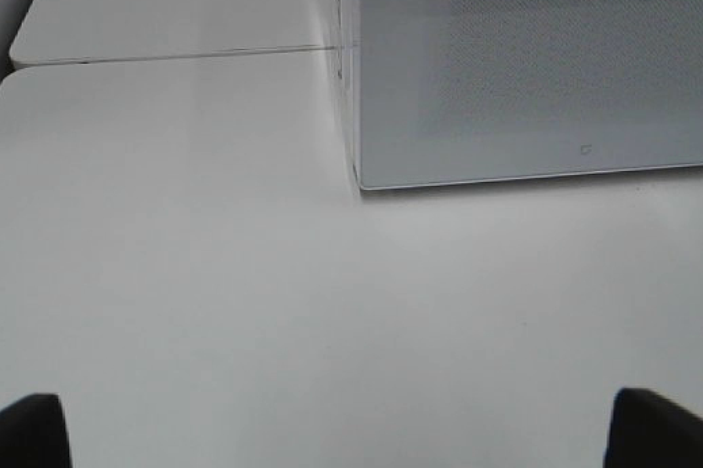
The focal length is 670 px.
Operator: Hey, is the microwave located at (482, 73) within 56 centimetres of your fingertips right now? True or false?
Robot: True.
